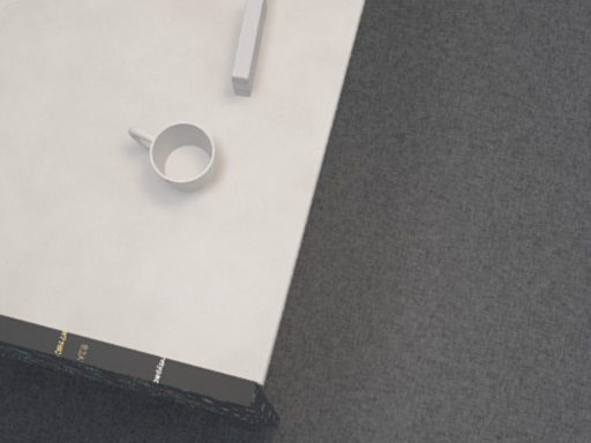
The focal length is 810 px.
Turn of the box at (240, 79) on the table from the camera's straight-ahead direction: 9 deg
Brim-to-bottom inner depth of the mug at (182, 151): 5.5 centimetres
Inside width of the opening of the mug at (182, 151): 6.8 centimetres
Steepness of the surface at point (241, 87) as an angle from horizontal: 90 deg
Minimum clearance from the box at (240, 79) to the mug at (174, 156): 7.2 centimetres
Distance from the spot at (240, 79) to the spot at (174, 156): 12.1 centimetres
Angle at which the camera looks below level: 75 deg
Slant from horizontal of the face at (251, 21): 0 deg
